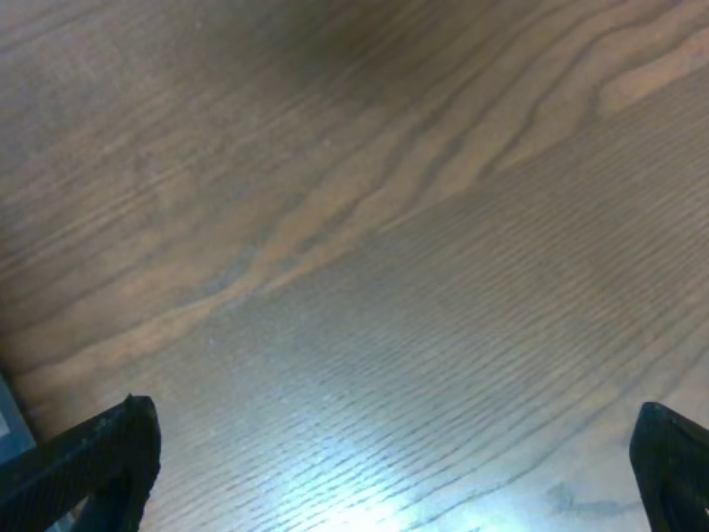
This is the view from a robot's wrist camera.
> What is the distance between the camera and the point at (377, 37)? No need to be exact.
It's 11 inches away.
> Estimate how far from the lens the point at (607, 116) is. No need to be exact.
11 inches or so.
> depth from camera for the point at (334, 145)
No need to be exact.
Its depth is about 11 inches.
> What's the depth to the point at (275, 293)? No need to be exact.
That's 11 inches.
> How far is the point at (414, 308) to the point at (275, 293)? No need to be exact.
3 inches
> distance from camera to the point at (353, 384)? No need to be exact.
It's 11 inches away.
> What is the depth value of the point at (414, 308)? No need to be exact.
It's 11 inches away.
